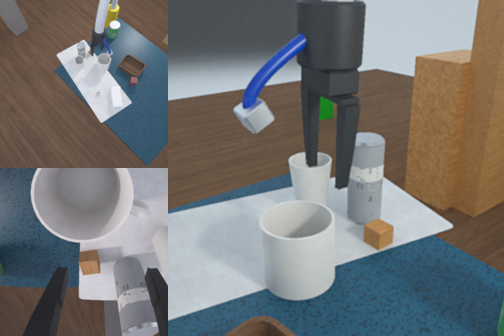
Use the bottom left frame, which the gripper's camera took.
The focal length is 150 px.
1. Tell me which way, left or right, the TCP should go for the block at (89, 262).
left
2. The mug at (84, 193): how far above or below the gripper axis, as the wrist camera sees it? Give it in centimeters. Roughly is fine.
up 3cm
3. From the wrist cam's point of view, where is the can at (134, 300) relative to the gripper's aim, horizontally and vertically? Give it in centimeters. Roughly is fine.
right 4cm and down 8cm
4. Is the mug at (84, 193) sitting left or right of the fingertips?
left
